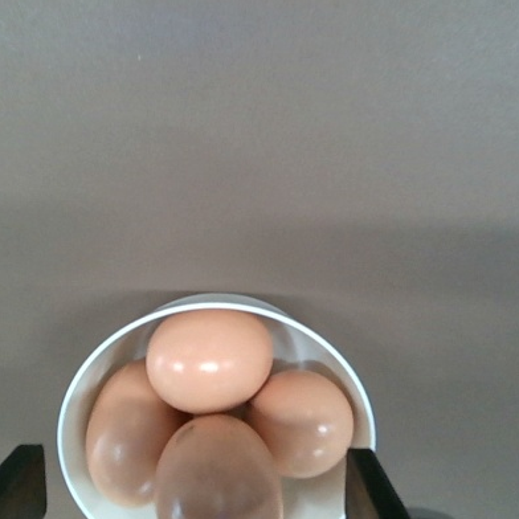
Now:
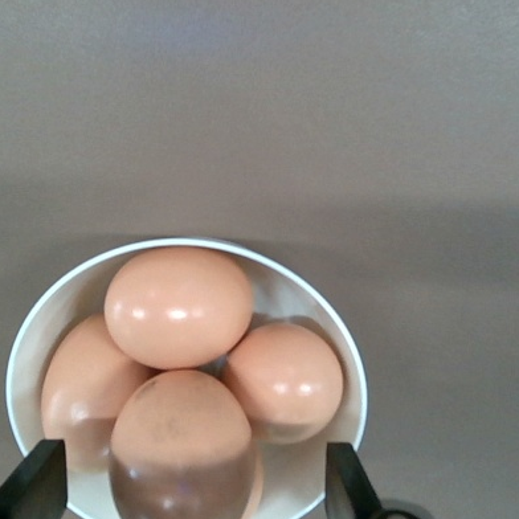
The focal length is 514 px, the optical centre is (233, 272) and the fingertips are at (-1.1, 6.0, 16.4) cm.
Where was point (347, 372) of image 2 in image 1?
[356, 412]
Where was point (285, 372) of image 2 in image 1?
[303, 415]
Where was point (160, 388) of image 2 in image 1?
[198, 432]
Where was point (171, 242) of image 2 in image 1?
[203, 306]
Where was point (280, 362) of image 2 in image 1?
[298, 406]
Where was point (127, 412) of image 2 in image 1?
[169, 454]
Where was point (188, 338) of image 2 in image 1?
[219, 387]
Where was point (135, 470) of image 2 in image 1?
[180, 505]
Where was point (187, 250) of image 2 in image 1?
[217, 313]
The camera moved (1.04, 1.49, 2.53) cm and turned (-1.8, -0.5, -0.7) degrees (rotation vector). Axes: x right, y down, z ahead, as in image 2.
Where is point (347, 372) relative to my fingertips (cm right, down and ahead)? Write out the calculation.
Match in image 1: (356, 412)
Lens distortion: small
Without the rotation = (356, 412) rotated by (1.8, 0.5, 0.7) degrees = (358, 397)
Parallax in y = 397 - 372 = 25 px
Pixels from centre = 397 - 272 = 125 px
Depth = (focal length * move down - pixels from centre * move ahead) / parallax = (514 * 1.49 - 125 * 2.53) / 25 = (765.86 - 316.25) / 25 = 449.61 / 25 = 18.0 cm
Right of the camera = (x - centre x) * depth / focal length = (347 - 233) * 18.0 / 514 = 4.0 cm
Down from the camera = (y - centre y) * depth / focal length = (372 - 272) * 18.0 / 514 = 3.5 cm
Offset = (right, down, depth) - fingertips = (4.0, 3.5, 18.0) - (-1.1, 6.0, 16.4) = (5.1, -2.5, 1.6) cm
If I closed now, would that point be between the fingertips? no
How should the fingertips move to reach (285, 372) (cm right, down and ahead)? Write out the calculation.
Match in image 1: (303, 415)
Lens distortion: small
Without the rotation = (303, 415) rotated by (1.8, 0.5, 0.7) degrees = (305, 399)
Parallax in y = 399 - 372 = 27 px
Pixels from centre = 399 - 272 = 127 px
Depth = (focal length * move down - pixels from centre * move ahead) / parallax = (514 * 1.49 - 127 * 2.53) / 27 = (765.86 - 321.31) / 27 = 444.55 / 27 = 16.5 cm
Right of the camera = (x - centre x) * depth / focal length = (285 - 233) * 16.5 / 514 = 1.7 cm
Down from the camera = (y - centre y) * depth / focal length = (372 - 272) * 16.5 / 514 = 3.2 cm
Offset = (right, down, depth) - fingertips = (1.7, 3.2, 16.5) - (-1.1, 6.0, 16.4) = (2.8, -2.8, 0.1) cm
If I closed now, would that point be between the fingertips? no
